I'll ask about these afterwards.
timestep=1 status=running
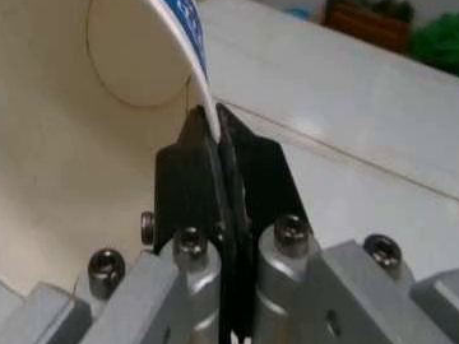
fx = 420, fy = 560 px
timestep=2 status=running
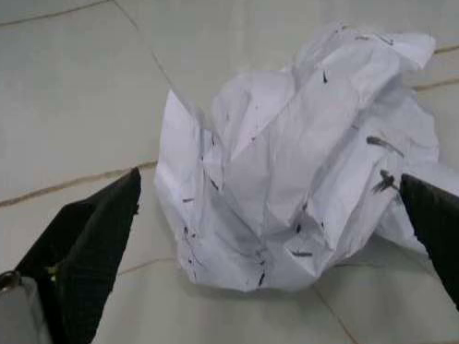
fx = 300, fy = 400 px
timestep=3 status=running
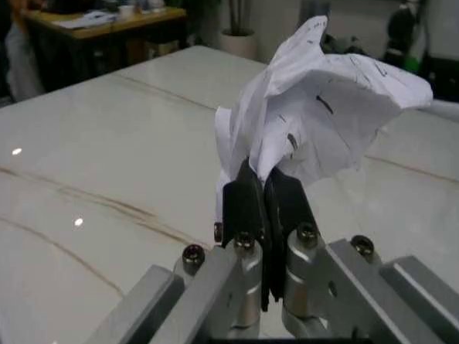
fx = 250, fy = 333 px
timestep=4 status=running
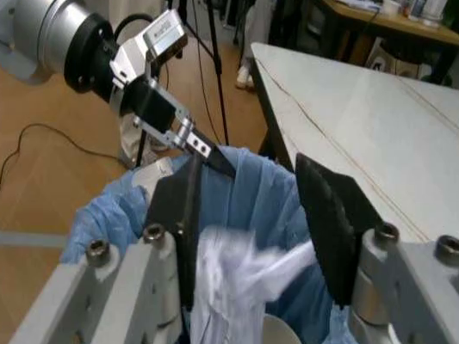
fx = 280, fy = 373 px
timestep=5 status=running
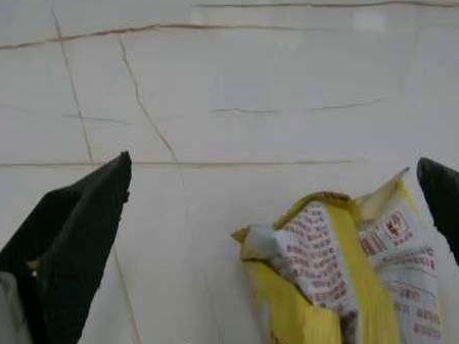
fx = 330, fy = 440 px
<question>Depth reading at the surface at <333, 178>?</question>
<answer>7.1in</answer>
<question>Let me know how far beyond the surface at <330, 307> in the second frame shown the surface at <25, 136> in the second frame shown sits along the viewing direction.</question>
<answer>5.1in</answer>
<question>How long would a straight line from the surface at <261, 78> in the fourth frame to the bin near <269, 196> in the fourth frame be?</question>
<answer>10.5in</answer>
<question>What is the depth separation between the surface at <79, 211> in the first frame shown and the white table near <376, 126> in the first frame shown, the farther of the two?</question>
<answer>14.5in</answer>
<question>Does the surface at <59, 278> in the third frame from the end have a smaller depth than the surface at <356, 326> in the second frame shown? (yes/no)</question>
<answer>no</answer>
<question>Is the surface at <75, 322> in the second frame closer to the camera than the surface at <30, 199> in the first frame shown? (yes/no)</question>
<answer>yes</answer>
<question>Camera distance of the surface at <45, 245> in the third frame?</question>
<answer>13.2in</answer>
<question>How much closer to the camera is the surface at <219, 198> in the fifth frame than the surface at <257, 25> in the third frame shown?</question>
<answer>91.4in</answer>
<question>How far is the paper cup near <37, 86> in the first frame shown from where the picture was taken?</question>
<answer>6.7in</answer>
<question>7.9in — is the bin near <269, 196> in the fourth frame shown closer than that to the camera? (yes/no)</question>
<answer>no</answer>
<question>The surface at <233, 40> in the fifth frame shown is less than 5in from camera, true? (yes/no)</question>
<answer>no</answer>
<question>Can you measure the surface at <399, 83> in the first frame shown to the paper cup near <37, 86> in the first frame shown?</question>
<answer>23.8in</answer>
